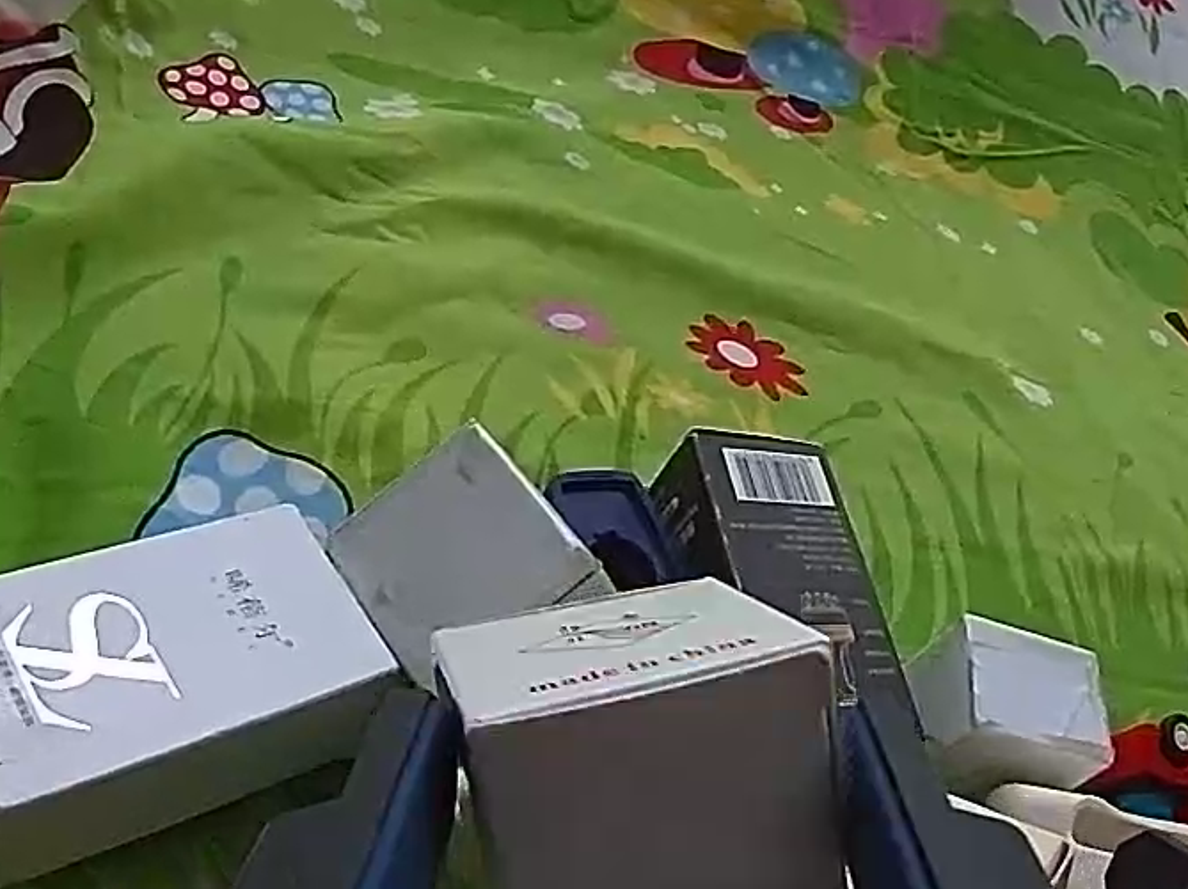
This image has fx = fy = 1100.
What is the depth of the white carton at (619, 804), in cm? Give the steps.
Physical size ≈ 3.7 cm
Opposite edges: (482, 838), (832, 753)
Size in the image = √((832 − 482)² + (838 − 753)²) = 360 px
Distance = focal length × physical size ÷ size in the image = 1100 × 3.7 ÷ 360 = 11.3 cm
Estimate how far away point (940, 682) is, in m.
0.248
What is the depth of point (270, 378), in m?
0.265
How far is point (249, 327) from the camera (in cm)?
27.7
